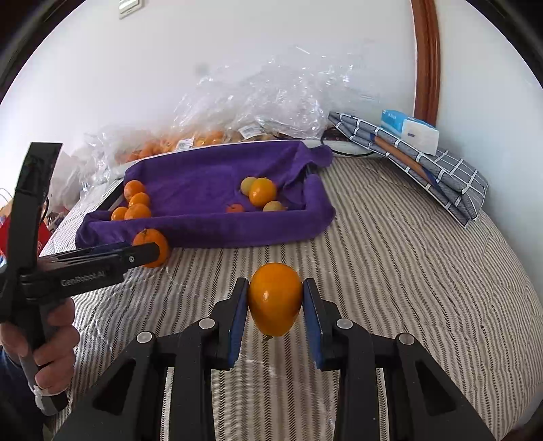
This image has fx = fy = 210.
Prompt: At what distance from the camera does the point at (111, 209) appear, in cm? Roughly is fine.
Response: 27

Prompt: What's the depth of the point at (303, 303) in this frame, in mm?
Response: 109

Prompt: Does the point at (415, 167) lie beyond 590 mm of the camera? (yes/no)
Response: no

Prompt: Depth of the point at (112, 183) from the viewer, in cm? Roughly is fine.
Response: 37

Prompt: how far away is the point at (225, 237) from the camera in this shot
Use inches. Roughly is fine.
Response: 8

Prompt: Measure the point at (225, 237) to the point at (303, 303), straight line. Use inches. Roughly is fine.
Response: 5

